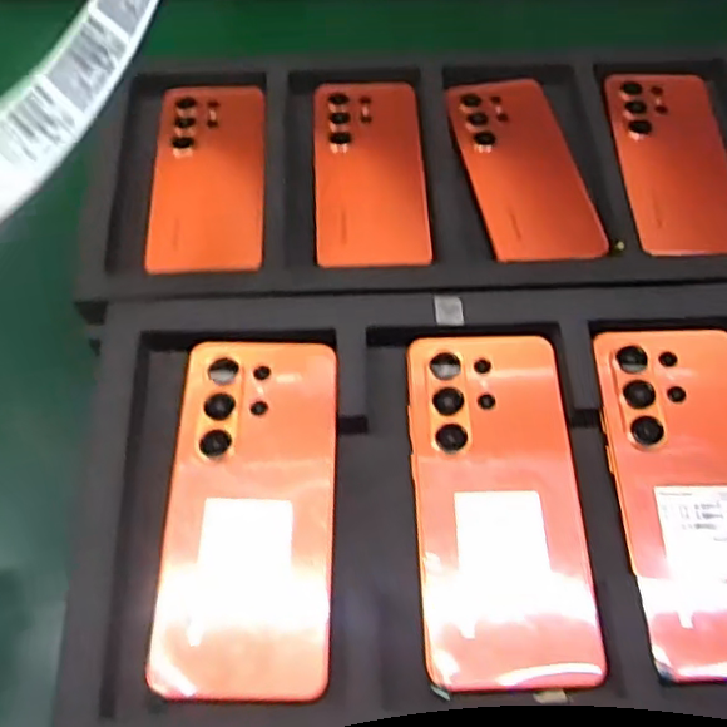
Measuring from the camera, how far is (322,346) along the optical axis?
1.287 feet

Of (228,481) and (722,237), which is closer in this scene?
(228,481)

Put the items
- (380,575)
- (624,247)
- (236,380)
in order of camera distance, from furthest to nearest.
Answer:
1. (624,247)
2. (236,380)
3. (380,575)

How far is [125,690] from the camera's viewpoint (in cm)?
32.1

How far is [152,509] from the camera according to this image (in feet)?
1.199

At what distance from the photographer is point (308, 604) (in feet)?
1.115

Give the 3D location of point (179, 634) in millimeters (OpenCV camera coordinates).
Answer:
(-81, 120, 332)

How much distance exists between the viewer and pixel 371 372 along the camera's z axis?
397mm

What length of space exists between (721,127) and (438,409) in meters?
0.363

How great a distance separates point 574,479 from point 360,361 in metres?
0.121

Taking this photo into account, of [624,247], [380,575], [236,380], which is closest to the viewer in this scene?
[380,575]

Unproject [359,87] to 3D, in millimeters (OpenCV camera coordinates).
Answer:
(-3, -211, 574)

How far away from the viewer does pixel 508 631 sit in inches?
13.12

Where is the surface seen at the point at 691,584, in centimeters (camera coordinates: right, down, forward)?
(14.9, 10.1, 34.3)

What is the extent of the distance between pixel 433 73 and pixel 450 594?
0.398 meters

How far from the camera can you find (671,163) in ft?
1.757

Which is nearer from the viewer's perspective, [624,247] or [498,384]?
[498,384]

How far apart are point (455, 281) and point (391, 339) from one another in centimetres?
10.8

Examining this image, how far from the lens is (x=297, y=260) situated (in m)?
0.501

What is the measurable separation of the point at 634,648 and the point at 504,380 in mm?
139

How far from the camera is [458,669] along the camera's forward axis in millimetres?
327

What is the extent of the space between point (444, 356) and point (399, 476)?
68 millimetres

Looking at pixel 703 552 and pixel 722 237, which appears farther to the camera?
pixel 722 237
